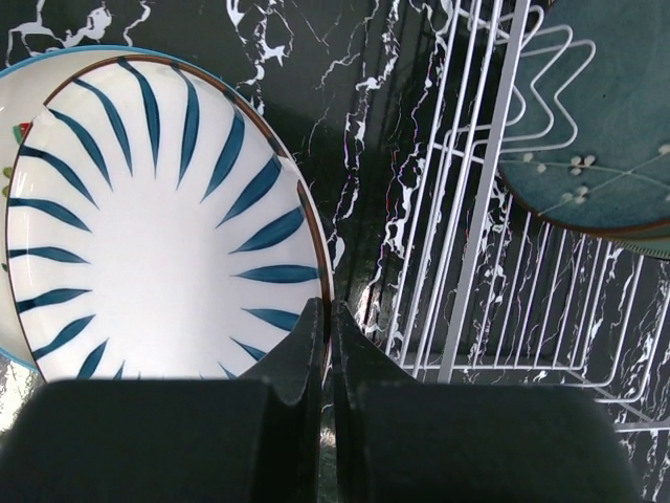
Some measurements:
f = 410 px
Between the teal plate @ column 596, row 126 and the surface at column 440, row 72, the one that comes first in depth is the teal plate @ column 596, row 126.
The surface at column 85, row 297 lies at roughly 20.4 cm from the camera.
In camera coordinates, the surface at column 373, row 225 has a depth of 35.3 cm.
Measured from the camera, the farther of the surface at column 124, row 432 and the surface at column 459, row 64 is the surface at column 459, row 64.
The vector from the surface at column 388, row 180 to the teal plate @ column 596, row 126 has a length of 16.2 cm.
